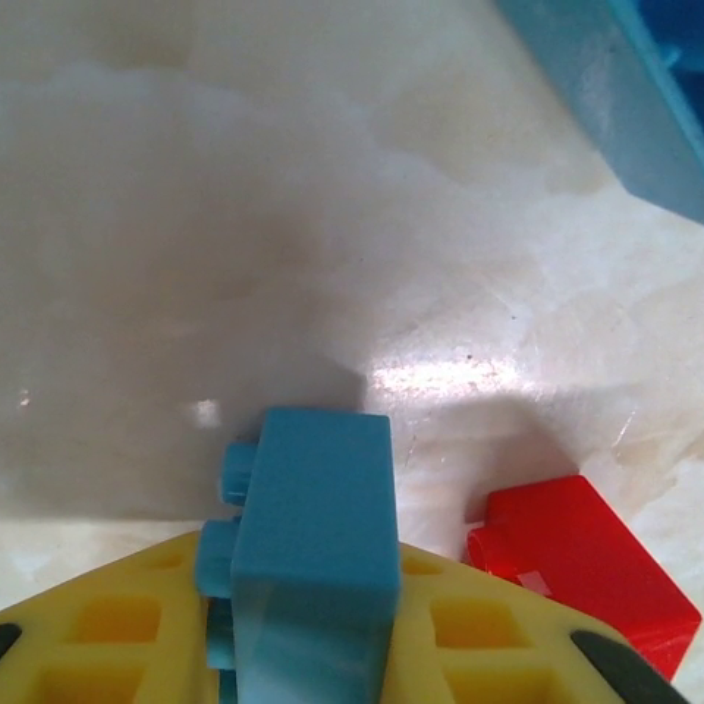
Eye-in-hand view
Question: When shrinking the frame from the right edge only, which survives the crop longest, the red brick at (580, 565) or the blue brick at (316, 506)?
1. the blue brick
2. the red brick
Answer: 1

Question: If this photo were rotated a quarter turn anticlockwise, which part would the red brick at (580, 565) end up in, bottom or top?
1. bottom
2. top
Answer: 2

